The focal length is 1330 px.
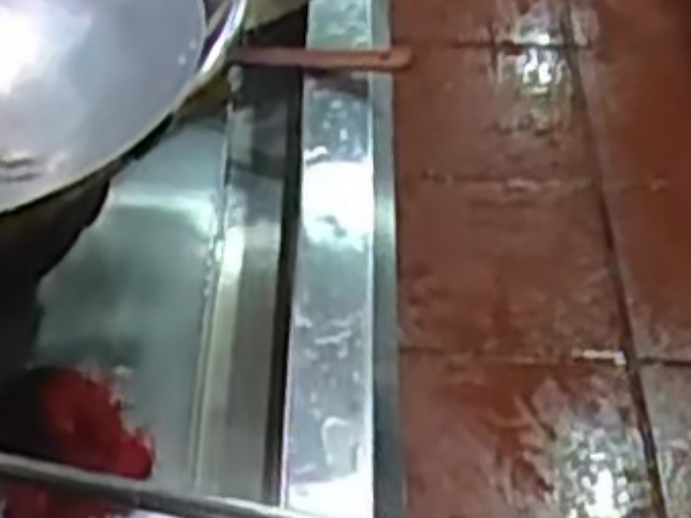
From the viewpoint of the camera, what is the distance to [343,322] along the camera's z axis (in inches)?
39.87

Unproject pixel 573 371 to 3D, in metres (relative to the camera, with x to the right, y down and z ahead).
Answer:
(0.364, 0.183, 2.206)

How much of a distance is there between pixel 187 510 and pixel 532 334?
148.1cm

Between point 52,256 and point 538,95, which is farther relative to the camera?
point 538,95

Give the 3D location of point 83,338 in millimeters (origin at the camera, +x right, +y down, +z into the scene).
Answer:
(-211, 65, 1054)

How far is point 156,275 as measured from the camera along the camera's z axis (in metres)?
1.094

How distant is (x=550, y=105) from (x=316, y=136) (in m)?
1.756

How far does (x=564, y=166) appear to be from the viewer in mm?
2667

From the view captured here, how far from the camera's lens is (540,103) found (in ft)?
9.463

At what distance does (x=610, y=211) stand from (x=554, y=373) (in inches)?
19.29

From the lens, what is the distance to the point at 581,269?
240.8 cm

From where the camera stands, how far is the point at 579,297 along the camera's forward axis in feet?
7.647

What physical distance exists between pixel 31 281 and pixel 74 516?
24.2 centimetres

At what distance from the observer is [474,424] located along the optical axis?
2.062 meters

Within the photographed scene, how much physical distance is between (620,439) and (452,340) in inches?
12.26

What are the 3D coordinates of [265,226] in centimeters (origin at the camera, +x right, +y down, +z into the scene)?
(-7.1, -2.9, 117.9)

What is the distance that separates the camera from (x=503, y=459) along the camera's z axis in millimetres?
2021

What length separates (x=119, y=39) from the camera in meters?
1.085

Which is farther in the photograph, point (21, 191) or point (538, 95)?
point (538, 95)

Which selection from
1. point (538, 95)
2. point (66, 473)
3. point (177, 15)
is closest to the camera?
point (66, 473)

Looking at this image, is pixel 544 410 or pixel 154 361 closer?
pixel 154 361

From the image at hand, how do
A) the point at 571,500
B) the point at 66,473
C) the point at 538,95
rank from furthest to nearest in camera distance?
the point at 538,95
the point at 571,500
the point at 66,473

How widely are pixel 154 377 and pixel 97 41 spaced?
0.285 metres
